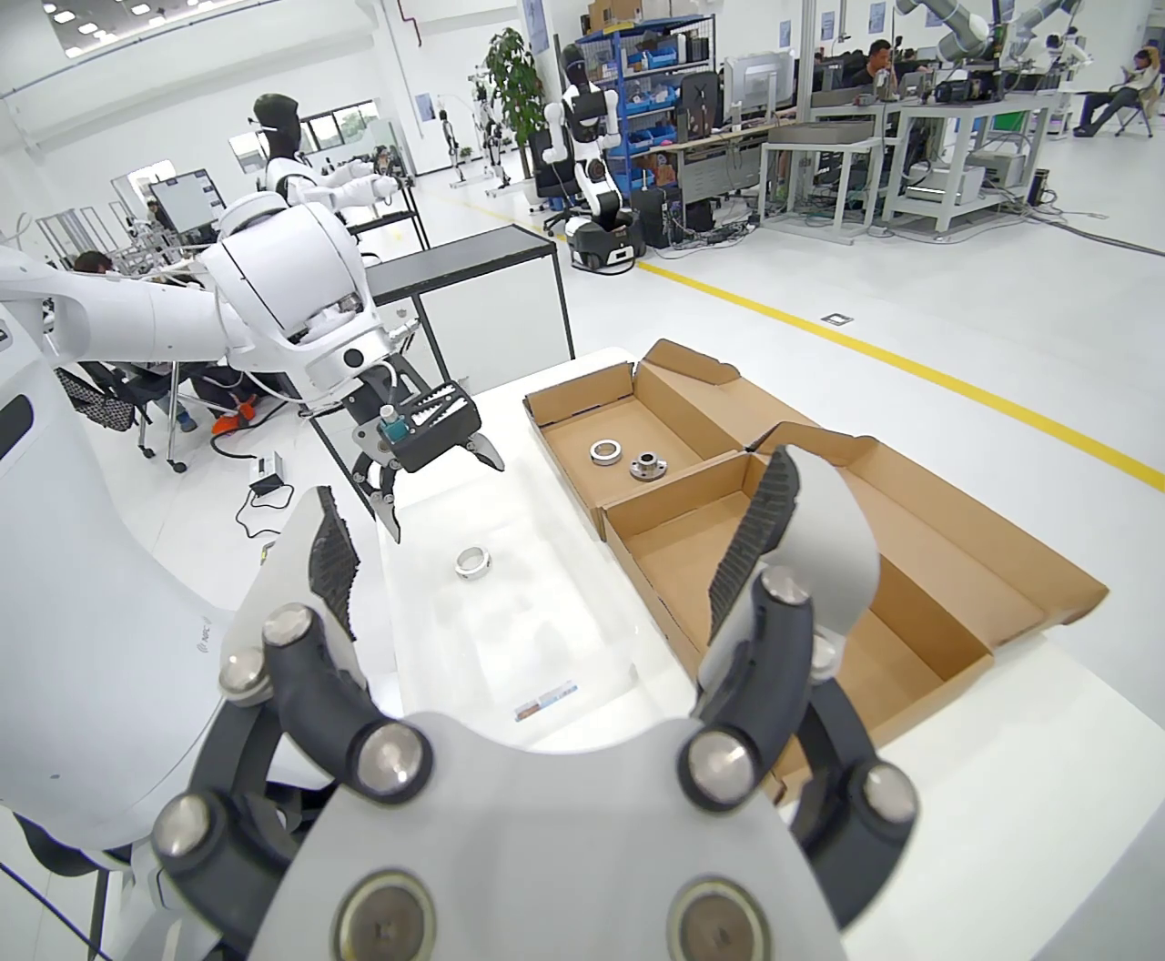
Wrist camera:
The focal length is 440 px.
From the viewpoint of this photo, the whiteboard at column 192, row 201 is 3.909 m away.
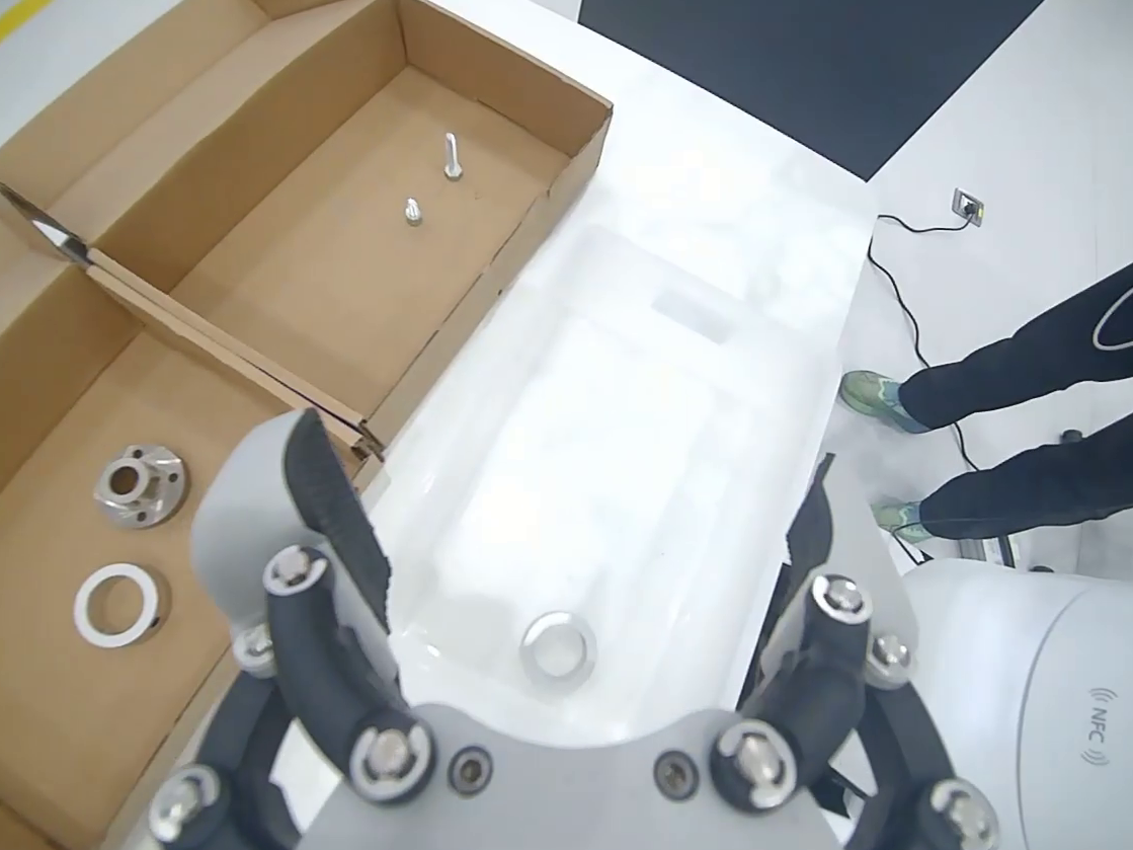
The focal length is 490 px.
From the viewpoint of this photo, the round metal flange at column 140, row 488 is 0.289 m away.
